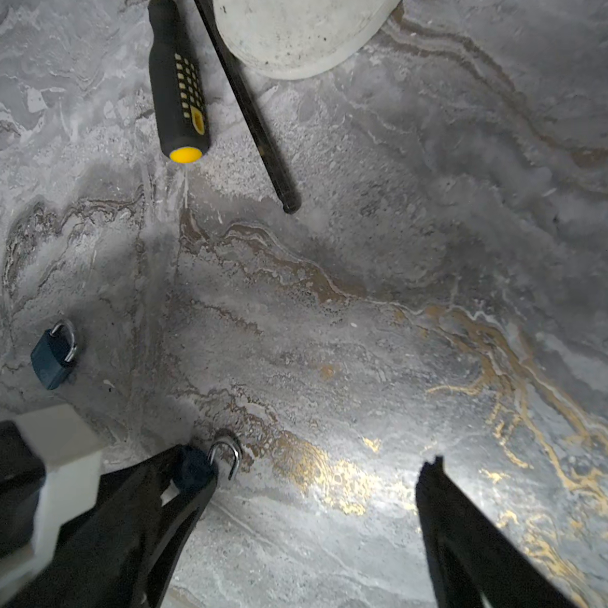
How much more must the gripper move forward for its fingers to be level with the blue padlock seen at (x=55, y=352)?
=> The fingertips would draw level with the blue padlock seen at (x=55, y=352) after a forward move of 0.17 m.
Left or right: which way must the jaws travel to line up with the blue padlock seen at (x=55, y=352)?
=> Horizontally, the blue padlock seen at (x=55, y=352) is offset from the gripper to the left.
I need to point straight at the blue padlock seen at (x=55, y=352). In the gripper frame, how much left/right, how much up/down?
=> The alignment correction needed for the blue padlock seen at (x=55, y=352) in the gripper's own frame is 0.19 m left and 0.09 m down.
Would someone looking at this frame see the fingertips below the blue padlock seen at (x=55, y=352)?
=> Yes.
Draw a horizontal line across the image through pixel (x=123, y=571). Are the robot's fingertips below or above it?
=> In the image, the robot's fingertips are above pixel (x=123, y=571).
